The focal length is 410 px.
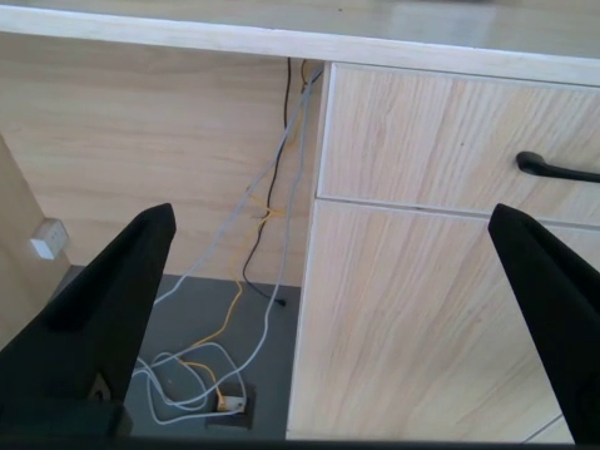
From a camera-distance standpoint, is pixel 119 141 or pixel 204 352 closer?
pixel 119 141

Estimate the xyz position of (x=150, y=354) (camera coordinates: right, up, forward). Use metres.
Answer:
(-0.424, -0.371, 1.209)

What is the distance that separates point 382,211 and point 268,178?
2.262 feet

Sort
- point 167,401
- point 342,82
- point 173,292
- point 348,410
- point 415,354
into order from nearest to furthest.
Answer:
1. point 342,82
2. point 415,354
3. point 348,410
4. point 167,401
5. point 173,292

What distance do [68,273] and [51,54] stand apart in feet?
2.41

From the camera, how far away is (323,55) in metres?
0.30

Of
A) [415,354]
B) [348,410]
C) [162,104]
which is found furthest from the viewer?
[162,104]

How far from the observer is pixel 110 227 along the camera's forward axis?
1.26 m

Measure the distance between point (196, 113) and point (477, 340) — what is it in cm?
73.8

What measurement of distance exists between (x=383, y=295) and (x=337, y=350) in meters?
0.15

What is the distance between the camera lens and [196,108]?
950 millimetres

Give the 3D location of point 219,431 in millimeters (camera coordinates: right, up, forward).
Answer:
(-204, -532, 1078)

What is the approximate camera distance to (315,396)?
74.0 centimetres

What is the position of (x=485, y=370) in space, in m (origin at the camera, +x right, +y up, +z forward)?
(0.265, -0.208, 0.595)

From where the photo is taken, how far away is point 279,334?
1250 mm

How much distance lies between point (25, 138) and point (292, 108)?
680 millimetres

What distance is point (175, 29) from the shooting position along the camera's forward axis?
29.2 centimetres

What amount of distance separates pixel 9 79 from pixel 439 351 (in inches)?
40.90

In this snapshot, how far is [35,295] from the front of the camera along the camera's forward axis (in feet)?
4.06

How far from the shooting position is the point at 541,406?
25.99 inches

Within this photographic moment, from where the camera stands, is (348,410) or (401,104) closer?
(401,104)

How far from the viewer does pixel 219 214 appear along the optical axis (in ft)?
3.85
